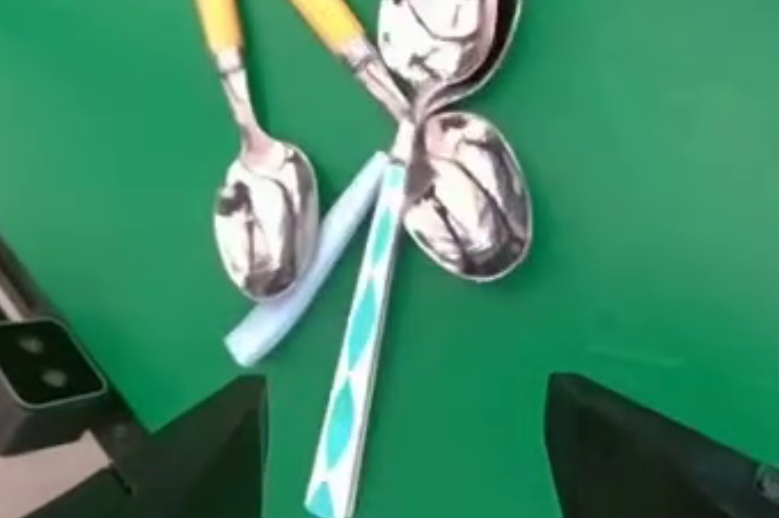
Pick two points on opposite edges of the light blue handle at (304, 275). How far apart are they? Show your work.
Actual size ≈ 8.2 cm
Edges: (236, 361), (382, 178)
Size in pixels = √((382 - 236)² + (361 - 178)²) = 234 px
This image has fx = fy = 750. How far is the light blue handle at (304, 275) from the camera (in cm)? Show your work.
Depth = focal length · actual size / size in pixels = 750 · 8.2 / 234 = 26.3 cm
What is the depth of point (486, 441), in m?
0.24
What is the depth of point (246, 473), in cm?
8.9
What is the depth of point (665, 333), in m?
0.22
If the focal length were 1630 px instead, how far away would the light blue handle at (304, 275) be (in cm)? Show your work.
Depth = focal length · actual size / size in pixels = 1630 · 8.2 / 234 = 57.1 cm
